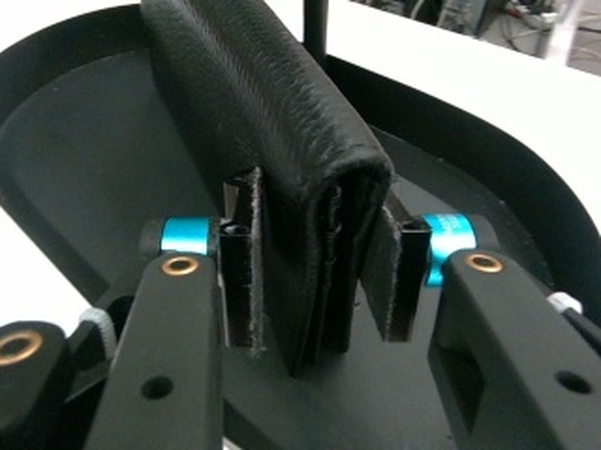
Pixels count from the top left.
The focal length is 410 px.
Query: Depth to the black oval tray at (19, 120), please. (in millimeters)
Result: About 220 millimeters
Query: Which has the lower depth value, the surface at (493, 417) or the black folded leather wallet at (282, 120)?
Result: The surface at (493, 417)
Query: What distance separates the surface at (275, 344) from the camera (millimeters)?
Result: About 142 millimeters
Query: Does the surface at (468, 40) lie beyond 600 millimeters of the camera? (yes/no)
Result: No
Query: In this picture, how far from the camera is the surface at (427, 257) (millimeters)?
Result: About 87 millimeters
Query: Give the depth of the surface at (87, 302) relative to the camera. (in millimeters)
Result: About 152 millimeters
